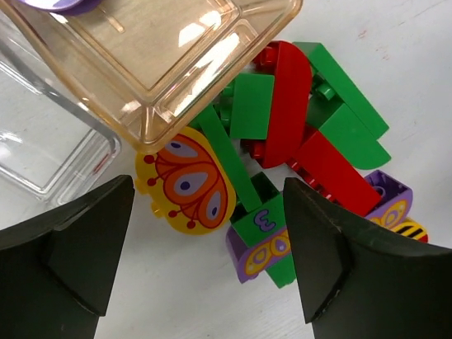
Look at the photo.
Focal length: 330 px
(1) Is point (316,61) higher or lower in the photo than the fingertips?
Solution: higher
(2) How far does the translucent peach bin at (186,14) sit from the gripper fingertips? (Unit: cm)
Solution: 8.7 centimeters
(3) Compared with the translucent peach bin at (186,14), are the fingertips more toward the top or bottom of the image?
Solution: bottom
